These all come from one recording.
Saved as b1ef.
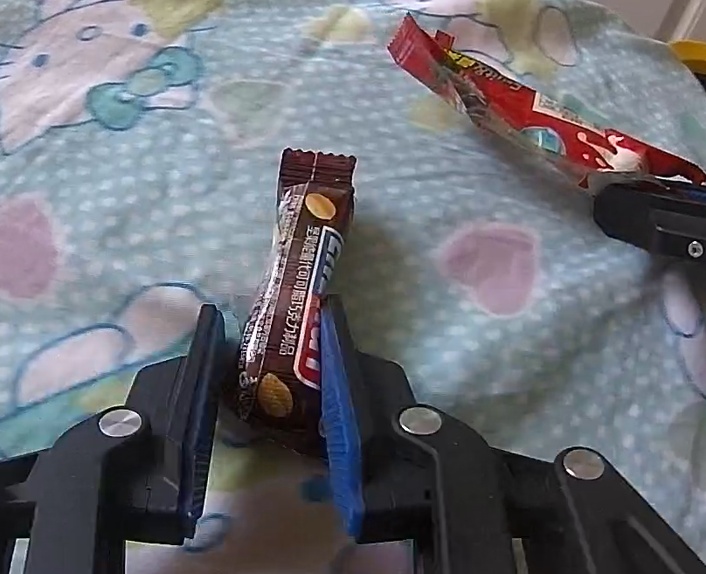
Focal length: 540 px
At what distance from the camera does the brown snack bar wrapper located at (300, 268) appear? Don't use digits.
twelve centimetres
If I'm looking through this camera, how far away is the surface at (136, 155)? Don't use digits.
fifteen centimetres
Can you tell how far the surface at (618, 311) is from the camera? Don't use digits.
fifteen centimetres
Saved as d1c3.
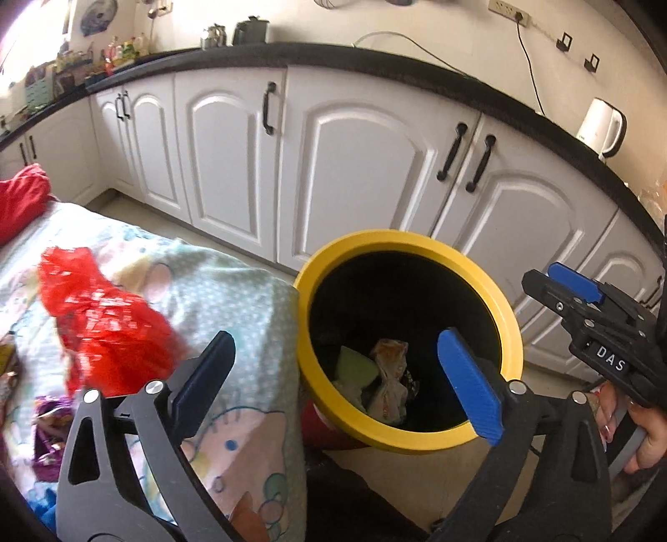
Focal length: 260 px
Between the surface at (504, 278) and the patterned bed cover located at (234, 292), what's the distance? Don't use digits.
sixty centimetres
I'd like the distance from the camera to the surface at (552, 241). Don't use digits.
forty-one centimetres
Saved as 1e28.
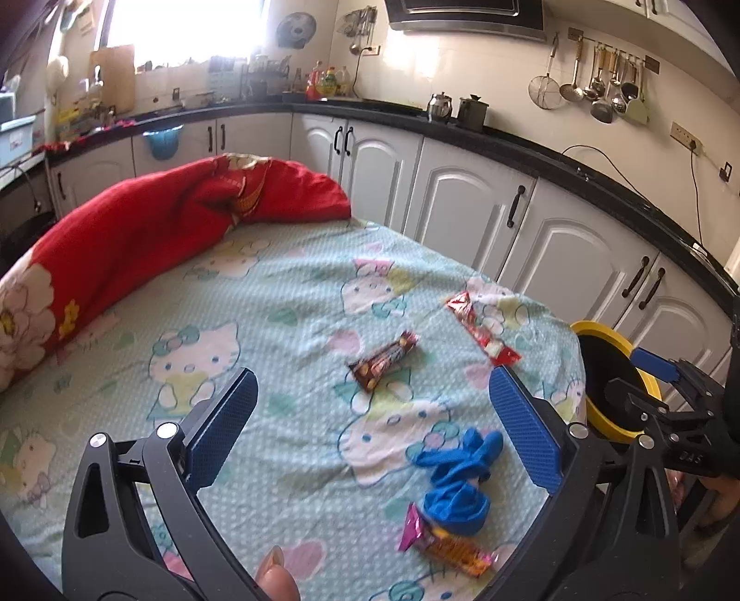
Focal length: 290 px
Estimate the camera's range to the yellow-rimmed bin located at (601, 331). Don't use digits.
forty-three centimetres
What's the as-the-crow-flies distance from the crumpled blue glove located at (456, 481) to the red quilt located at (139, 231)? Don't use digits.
forty-one centimetres
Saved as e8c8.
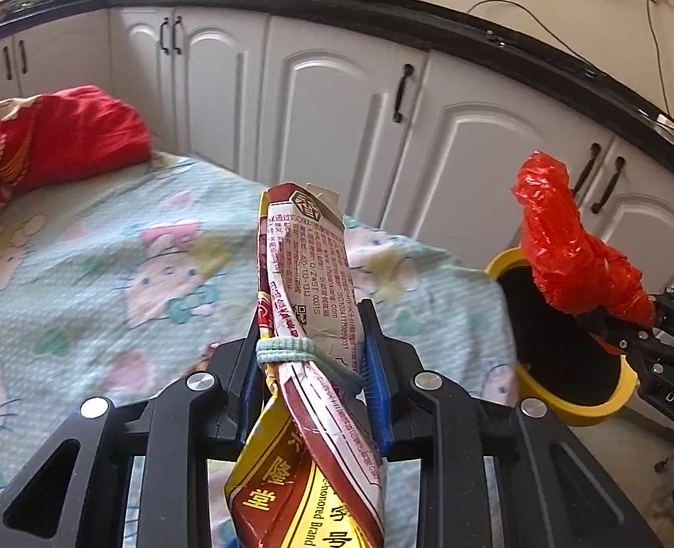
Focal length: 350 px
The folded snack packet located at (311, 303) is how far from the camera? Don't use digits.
ten centimetres
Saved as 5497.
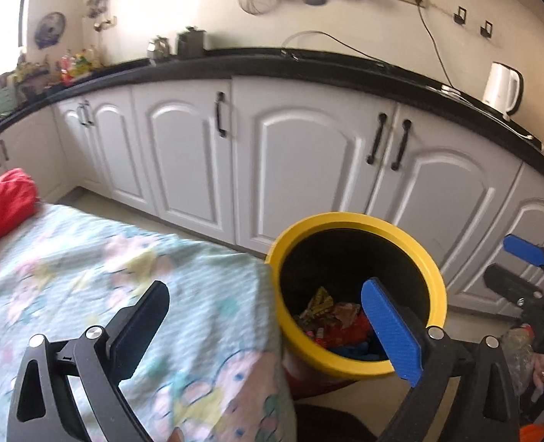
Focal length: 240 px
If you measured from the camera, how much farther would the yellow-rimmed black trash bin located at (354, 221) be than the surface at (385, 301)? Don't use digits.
thirty centimetres
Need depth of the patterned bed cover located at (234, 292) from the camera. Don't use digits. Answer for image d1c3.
eighteen centimetres
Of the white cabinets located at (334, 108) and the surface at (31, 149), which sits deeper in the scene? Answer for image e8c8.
the white cabinets located at (334, 108)
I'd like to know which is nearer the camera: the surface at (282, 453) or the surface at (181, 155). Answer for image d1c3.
the surface at (282, 453)
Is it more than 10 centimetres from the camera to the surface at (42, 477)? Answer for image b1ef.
no
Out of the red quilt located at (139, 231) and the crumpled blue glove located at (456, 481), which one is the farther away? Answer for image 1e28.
the red quilt
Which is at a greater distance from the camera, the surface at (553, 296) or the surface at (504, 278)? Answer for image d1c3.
the surface at (504, 278)
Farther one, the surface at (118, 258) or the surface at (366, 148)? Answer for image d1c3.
the surface at (366, 148)
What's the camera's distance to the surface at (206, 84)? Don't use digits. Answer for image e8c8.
eighty-seven centimetres
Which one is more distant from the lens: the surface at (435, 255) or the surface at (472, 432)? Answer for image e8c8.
the surface at (435, 255)
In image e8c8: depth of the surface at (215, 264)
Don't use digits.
twenty-eight centimetres
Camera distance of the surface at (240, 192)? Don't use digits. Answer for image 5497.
seventy-one centimetres
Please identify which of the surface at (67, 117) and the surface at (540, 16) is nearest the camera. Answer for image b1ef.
the surface at (67, 117)
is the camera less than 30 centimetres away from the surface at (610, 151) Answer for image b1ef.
yes
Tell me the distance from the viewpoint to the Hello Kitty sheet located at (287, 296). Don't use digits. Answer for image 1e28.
twenty-nine centimetres
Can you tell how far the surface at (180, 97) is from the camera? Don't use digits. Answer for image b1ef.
sixteen centimetres
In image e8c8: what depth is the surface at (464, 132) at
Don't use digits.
sixty-one centimetres
